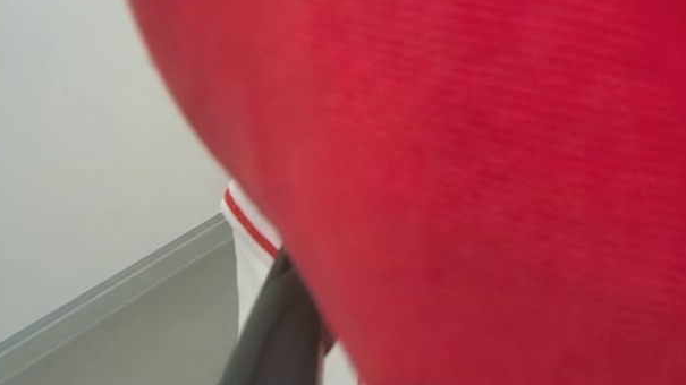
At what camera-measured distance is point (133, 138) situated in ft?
2.24

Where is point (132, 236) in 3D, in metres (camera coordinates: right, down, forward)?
(-0.275, 0.056, 0.738)

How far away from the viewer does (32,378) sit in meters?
0.71

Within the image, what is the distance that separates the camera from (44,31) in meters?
0.60

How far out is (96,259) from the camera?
735 mm

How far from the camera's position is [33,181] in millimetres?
657

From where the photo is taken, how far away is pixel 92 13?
606 millimetres

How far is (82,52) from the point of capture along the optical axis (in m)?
0.62

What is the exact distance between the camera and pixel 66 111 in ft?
2.10

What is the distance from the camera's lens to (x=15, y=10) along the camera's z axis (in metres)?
0.58
